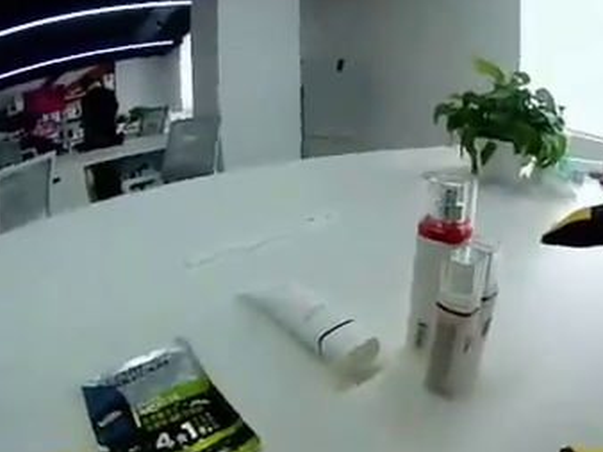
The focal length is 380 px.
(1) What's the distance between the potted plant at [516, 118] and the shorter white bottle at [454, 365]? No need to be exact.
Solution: 85 cm
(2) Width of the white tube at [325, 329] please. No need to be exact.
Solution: 4 cm
